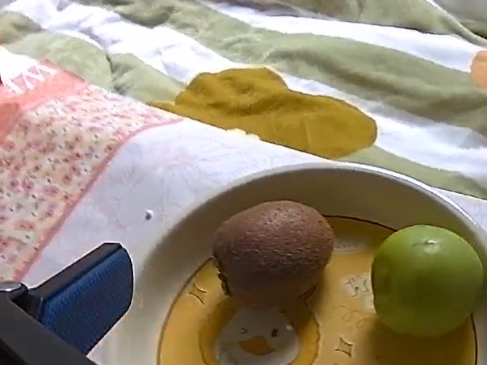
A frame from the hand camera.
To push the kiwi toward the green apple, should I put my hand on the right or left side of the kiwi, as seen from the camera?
left
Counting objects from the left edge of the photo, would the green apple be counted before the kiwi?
no
